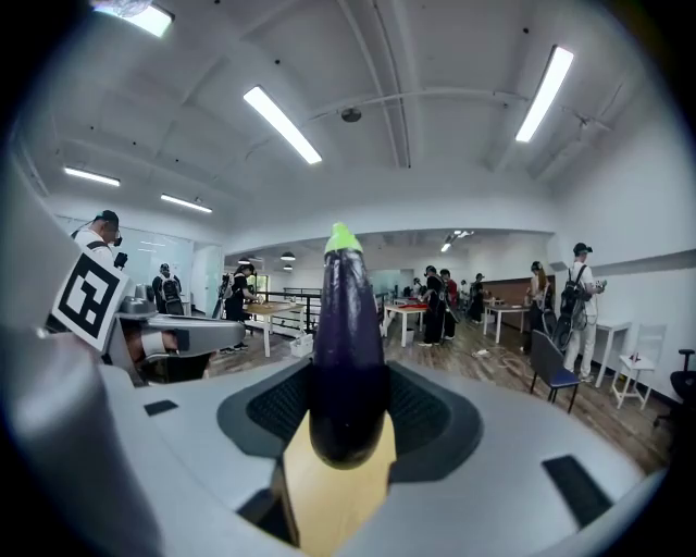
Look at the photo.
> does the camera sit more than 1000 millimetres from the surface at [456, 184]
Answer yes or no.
Yes.
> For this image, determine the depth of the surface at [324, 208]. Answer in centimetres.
Depth: 329.1 centimetres.
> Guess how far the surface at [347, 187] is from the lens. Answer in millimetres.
Estimated at 3133 millimetres.
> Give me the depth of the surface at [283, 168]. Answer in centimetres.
Somewhere near 299.8 centimetres.
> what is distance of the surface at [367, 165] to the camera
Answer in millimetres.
The camera is 2939 millimetres from the surface at [367, 165].
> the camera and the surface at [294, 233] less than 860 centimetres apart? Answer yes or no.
Yes.
